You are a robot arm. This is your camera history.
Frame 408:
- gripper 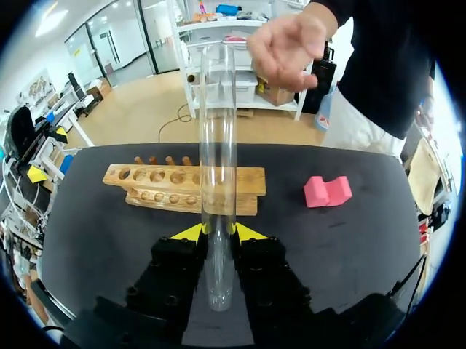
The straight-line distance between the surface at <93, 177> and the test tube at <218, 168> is 15.8 in.
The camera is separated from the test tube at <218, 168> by 3.5 in.
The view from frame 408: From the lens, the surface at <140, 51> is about 124.5 in away.
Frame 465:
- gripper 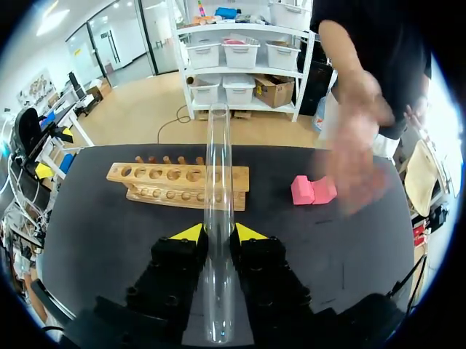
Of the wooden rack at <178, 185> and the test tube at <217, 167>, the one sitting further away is the wooden rack.
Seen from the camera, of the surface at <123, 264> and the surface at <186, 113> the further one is the surface at <186, 113>.
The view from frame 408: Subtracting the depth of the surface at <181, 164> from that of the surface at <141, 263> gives -4.3 in.
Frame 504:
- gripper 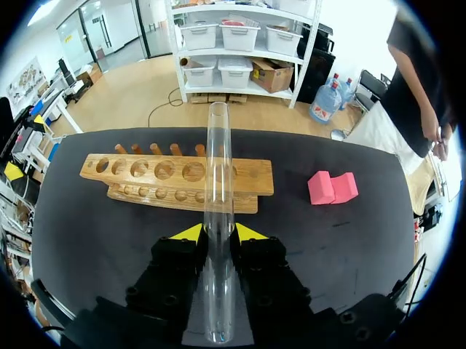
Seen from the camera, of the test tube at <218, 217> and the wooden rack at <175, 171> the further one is the wooden rack.
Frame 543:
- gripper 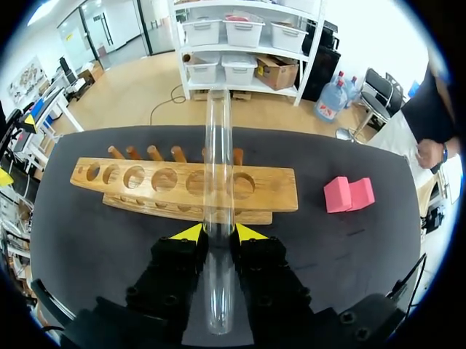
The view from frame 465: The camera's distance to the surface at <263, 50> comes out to 45.8 in.
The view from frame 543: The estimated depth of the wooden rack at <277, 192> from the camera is 4.3 in.
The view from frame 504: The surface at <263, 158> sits 9.9 in from the camera.
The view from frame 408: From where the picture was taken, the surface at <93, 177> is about 11.7 in away.
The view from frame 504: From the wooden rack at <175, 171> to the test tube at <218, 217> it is 2.8 in.
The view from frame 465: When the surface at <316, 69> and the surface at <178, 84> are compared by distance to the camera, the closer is the surface at <316, 69>.
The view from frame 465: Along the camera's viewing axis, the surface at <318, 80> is 46.9 in out.
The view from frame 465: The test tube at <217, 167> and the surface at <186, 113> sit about 70.7 in from each other.
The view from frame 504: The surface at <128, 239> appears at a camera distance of 7.1 in.
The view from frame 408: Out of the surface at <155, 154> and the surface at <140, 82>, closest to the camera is the surface at <155, 154>.
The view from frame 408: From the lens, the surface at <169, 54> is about 96.5 in away.
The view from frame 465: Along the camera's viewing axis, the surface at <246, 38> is 33.7 in out.
